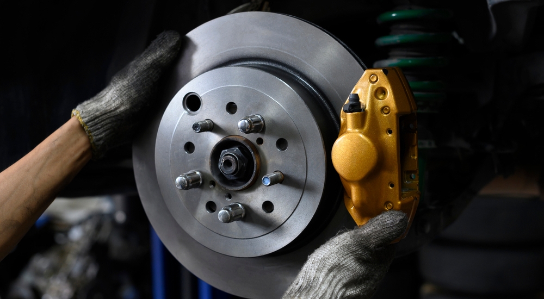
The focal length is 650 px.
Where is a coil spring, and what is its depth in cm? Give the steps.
Pixel: (418, 51)
Endpoints: (408, 8), (433, 112)
Span in pixels = √((433 - 408)² + (112 - 8)²) = 107 px
Physical span ≈ 13.9 cm
Depth = focal length · physical span / span in pixels = 650 · 13.9 / 107 = 84.4 cm
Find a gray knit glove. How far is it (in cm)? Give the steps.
Pixel: (126, 96)
Endpoints: (92, 156), (176, 32)
Span in pixels = √((176 - 92)² + (156 - 32)²) = 150 px
Physical span ≈ 19.7 cm
Depth = focal length · physical span / span in pixels = 650 · 19.7 / 150 = 85.4 cm
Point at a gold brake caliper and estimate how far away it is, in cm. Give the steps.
Pixel: (379, 147)
Endpoints: (377, 214), (379, 69)
Span in pixels = √((379 - 377)² + (214 - 69)²) = 145 px
Physical span ≈ 15.7 cm
Depth = focal length · physical span / span in pixels = 650 · 15.7 / 145 = 70.4 cm
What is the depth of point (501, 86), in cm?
101.4
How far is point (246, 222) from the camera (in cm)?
77.2
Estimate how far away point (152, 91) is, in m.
0.86
